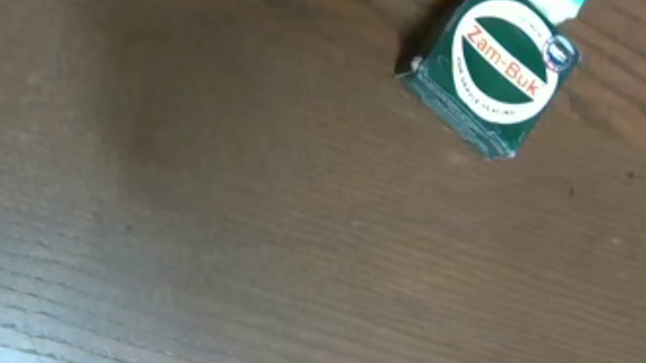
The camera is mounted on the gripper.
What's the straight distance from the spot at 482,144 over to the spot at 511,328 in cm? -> approx 9.4 cm
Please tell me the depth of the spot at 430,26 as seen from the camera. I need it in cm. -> Close to 30.5 cm.
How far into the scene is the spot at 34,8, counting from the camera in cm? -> Maybe 25.3 cm.
